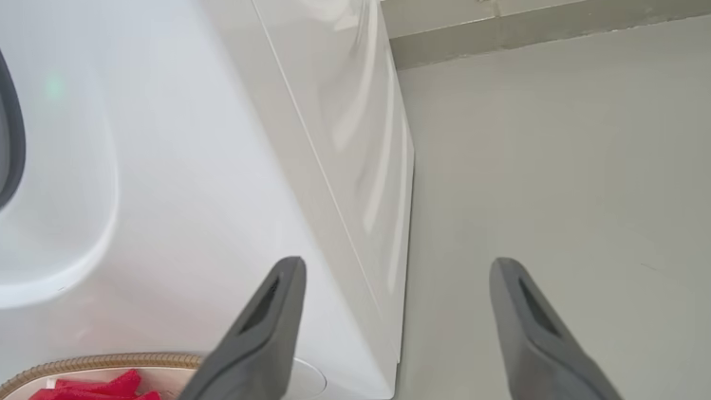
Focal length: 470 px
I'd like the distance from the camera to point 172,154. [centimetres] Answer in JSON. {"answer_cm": 27.2}
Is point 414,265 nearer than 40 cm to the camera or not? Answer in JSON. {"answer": false}
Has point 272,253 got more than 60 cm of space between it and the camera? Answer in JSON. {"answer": false}
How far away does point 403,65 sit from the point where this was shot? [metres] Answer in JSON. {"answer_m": 1.059}
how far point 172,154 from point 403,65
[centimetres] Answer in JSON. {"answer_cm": 85.9}
